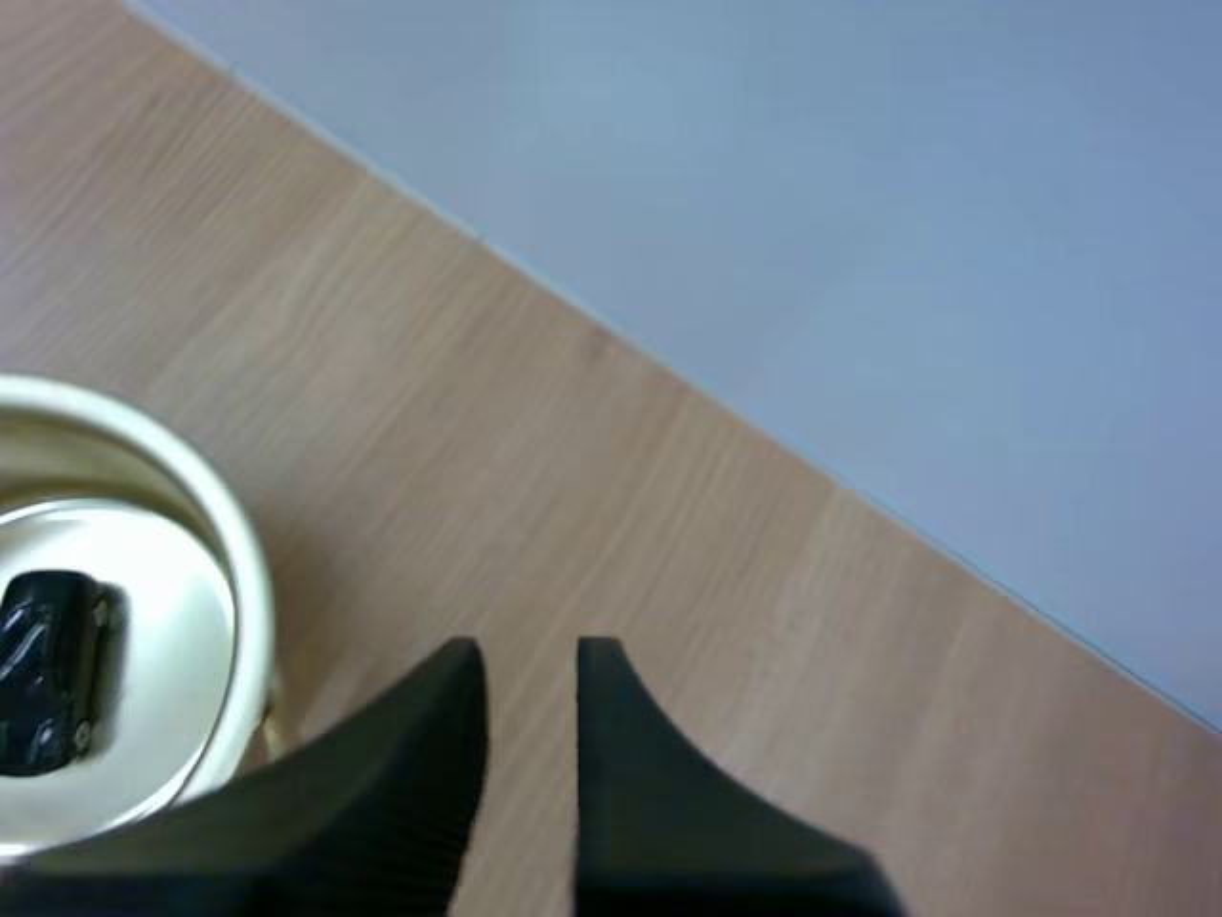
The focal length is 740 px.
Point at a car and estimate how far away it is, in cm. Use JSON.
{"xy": [46, 669], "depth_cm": 24.1}
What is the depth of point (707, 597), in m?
0.323
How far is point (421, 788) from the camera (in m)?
0.081
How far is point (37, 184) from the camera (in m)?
0.312
